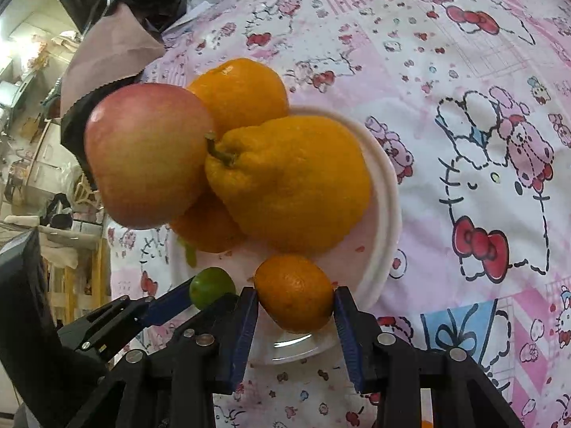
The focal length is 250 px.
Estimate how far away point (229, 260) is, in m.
0.21
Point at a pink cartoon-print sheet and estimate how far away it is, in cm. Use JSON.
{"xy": [478, 167], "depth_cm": 12.5}
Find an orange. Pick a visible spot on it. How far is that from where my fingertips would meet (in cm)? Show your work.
Where the fingertips would meet: at (297, 299), depth ≈ 12.9 cm
Orange: at (295, 292), depth ≈ 11.9 cm
Forward = object depth − fingertip depth = 11.9 − 12.9 = -1.0 cm
Right of the fingertips ≈ -0.1 cm
Down from the fingertips ≈ -0.6 cm
Straight-line distance = √(forward² + right² + down²) = √((-1.0)² + (-0.1)² + (-0.6)²) = 1.2 cm
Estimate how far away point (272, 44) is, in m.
0.24
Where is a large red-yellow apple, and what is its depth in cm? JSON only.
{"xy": [145, 142], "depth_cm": 8.4}
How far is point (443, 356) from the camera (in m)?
0.07
